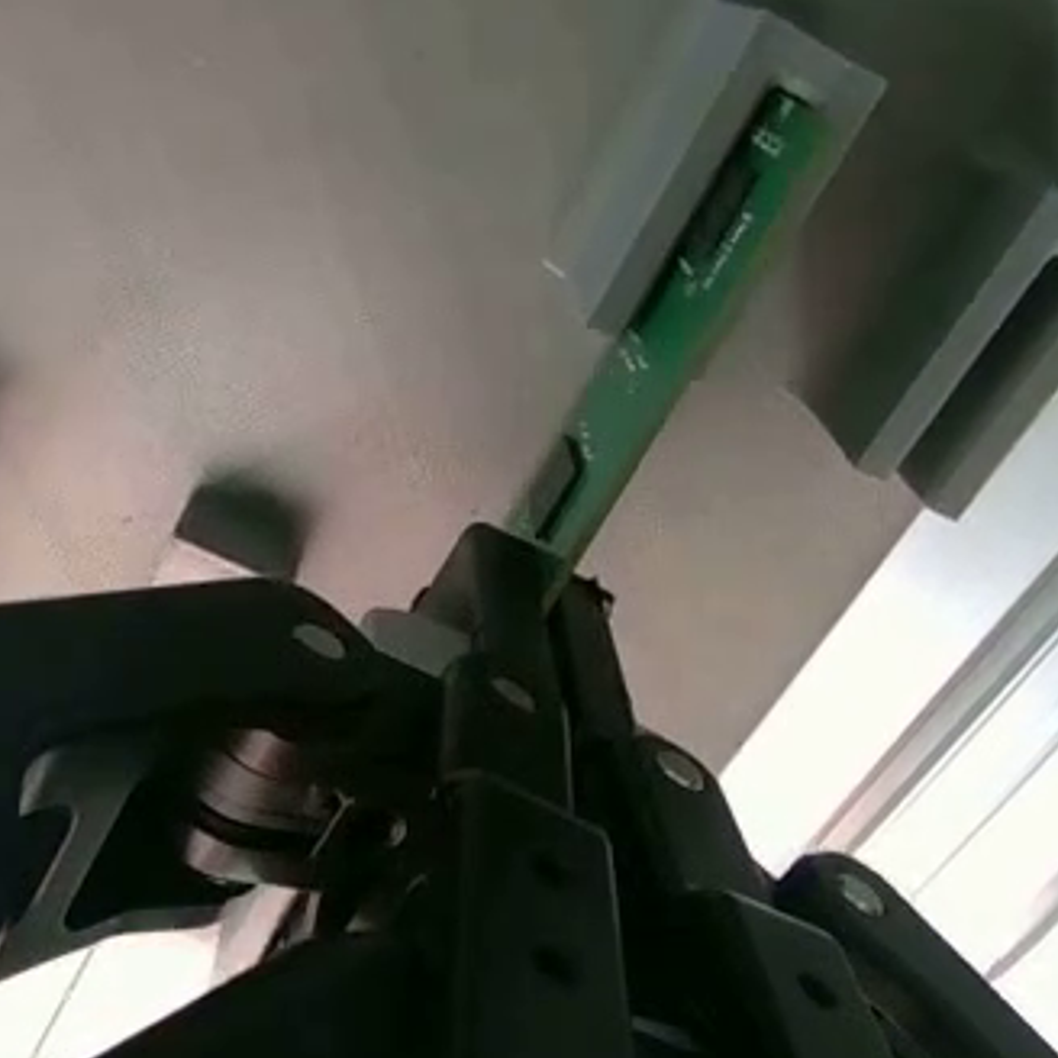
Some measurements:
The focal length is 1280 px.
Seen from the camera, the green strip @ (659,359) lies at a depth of 5.7 in.
